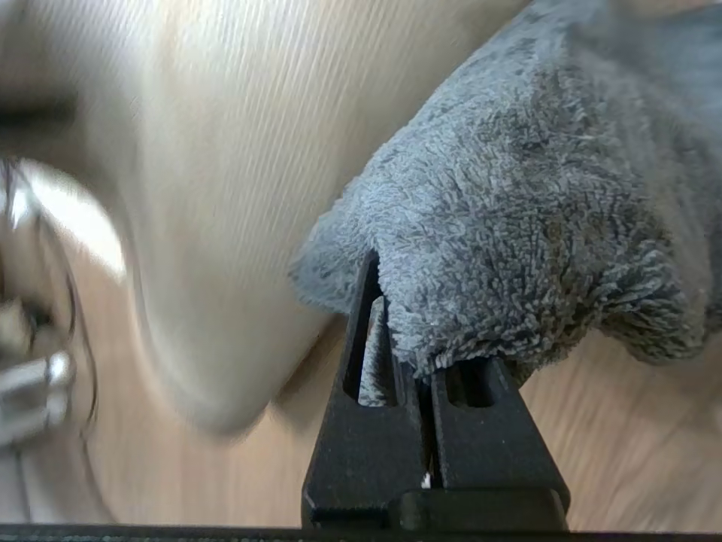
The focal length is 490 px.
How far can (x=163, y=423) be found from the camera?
678 mm

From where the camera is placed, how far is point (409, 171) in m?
0.103

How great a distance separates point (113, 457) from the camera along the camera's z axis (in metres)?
0.888

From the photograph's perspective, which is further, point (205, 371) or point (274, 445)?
point (274, 445)

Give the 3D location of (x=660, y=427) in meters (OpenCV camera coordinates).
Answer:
(0.156, 0.082, 0.244)

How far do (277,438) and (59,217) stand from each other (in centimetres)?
63.4

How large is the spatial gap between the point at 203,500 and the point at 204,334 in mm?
422

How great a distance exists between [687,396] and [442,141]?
0.212m

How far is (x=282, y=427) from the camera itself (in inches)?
17.86

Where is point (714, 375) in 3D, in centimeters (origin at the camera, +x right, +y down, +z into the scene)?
(16.7, 4.9, 22.1)

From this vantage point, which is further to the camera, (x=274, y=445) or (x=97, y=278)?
(x=97, y=278)

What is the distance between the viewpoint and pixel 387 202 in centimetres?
10.1

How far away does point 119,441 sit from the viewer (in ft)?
2.774

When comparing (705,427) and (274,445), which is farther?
(274,445)

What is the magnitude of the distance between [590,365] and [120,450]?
33.33 inches

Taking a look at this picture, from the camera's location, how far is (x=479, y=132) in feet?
0.342

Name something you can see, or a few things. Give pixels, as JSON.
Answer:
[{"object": "cloth", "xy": [548, 225]}]

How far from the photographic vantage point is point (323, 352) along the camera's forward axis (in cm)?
38.8
